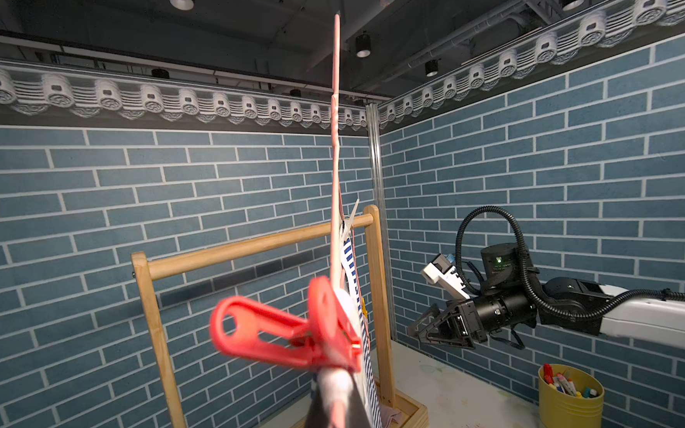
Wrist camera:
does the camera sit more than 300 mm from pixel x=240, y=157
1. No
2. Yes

2. Yes

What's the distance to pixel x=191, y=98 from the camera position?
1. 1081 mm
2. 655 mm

2. 655 mm

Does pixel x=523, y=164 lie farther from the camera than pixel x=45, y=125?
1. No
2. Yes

2. Yes

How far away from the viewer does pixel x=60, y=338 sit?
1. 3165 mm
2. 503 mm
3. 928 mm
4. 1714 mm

2. 503 mm

